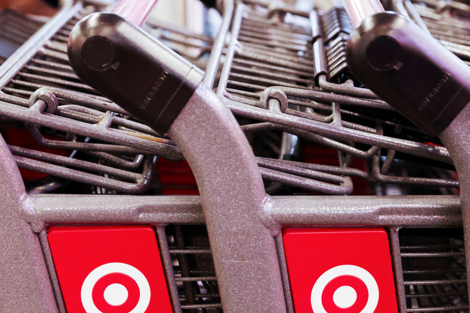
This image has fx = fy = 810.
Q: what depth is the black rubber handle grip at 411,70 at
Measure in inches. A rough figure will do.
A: 22
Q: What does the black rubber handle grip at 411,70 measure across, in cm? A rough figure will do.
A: 5
